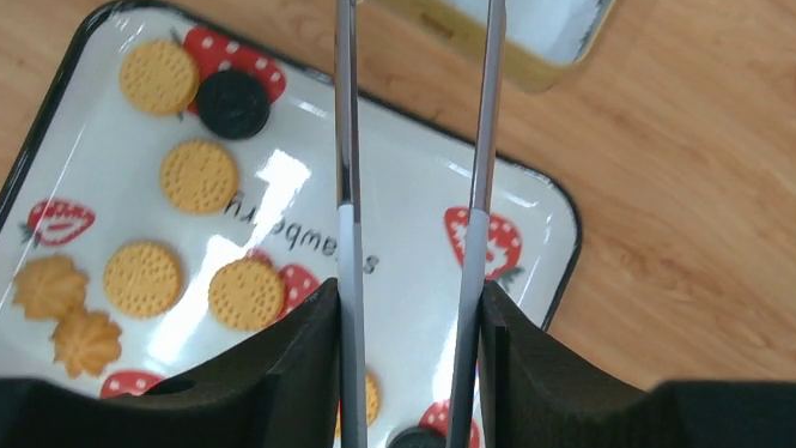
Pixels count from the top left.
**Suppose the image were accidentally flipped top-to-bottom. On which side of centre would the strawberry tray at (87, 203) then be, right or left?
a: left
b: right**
a: left

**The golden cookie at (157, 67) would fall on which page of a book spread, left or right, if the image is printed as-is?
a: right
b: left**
b: left

